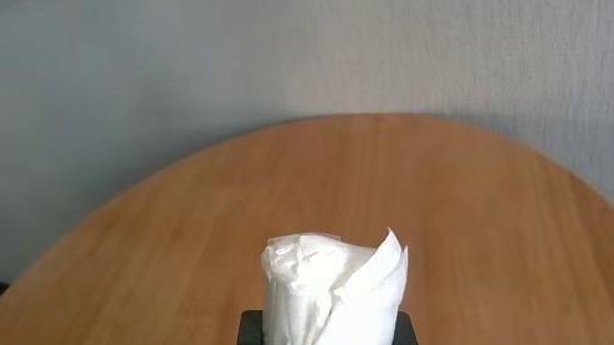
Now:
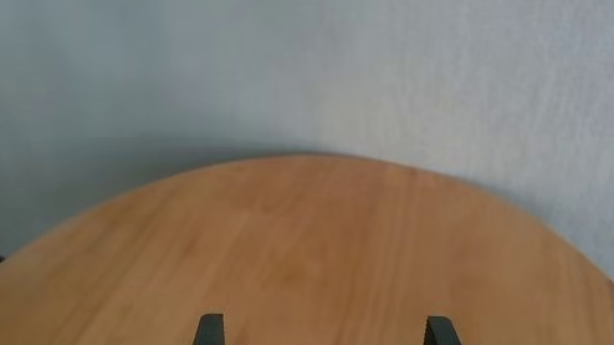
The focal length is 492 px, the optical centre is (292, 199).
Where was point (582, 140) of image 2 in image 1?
[524, 46]
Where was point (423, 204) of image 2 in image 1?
[389, 145]
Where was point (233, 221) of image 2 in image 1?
[215, 200]
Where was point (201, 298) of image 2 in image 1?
[192, 274]
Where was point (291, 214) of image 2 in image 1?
[267, 182]
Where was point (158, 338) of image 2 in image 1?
[157, 316]
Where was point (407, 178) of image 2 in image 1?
[372, 124]
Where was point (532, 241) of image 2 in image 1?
[495, 154]
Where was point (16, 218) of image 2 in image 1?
[42, 253]
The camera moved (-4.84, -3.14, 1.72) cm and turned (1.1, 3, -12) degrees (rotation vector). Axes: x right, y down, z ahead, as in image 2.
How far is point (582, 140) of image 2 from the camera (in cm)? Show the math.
Same point in image 1: (524, 46)
Lens distortion: small
Corrected for the turn = (524, 46) rotated by (-1.1, -3, 12) degrees = (517, 107)
Parallax in x = 517 − 582 = -65 px
Pixels from centre = 517 − 292 = 225 px
Depth = (focal length × move right − pixels from centre × move ahead) / parallax = (492 × (-4.84) − 225 × 1.72) / (-65) = (-2381.28 − 387) / (-65) = -2768.28 / (-65) = 42.6 cm
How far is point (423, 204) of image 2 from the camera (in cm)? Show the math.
Same point in image 1: (389, 145)
Lens distortion: small
Corrected for the turn = (389, 145) rotated by (-1.1, -3, 12) degrees = (371, 173)
Parallax in x = 371 − 423 = -52 px
Pixels from centre = 371 − 292 = 79 px
Depth = (focal length × move right − pixels from centre × move ahead) / parallax = (492 × (-4.84) − 79 × 1.72) / (-52) = (-2381.28 − 135.88) / (-52) = -2517.16 / (-52) = 48.4 cm
